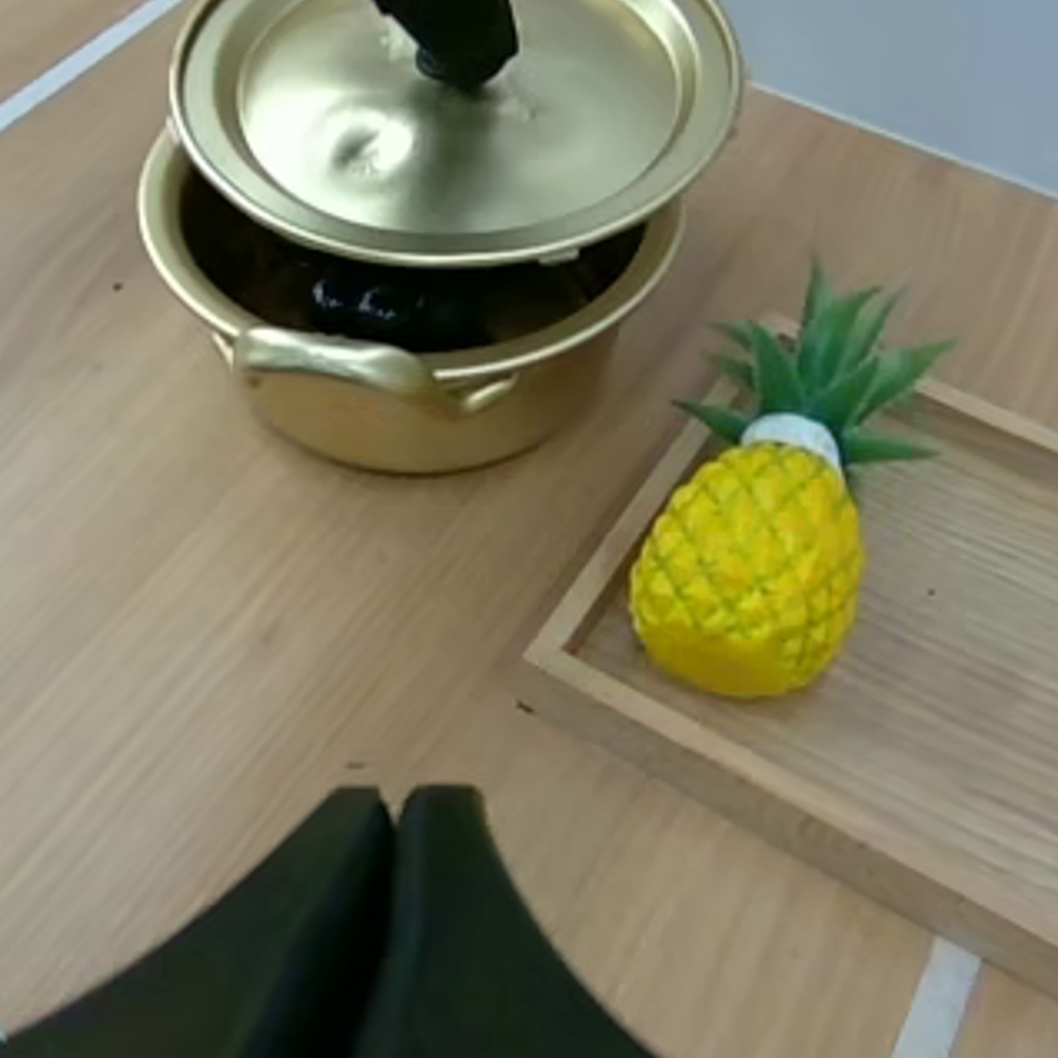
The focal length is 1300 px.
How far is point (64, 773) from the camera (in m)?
0.348
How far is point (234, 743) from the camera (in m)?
0.356
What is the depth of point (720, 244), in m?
0.491
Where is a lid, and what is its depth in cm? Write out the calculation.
Position in the image: (307, 111)
Edge pixels: (180, 139), (734, 43)
Size in the image = √((734 − 180)² + (139 − 43)²) = 562 px
Actual size ≈ 16.4 cm
Distance from the camera = focal length × actual size ÷ size in the image = 1300 × 16.4 ÷ 562 = 37.9 cm
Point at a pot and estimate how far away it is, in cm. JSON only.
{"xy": [527, 387], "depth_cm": 37.9}
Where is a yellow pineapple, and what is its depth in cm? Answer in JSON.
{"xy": [743, 587], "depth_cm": 31.9}
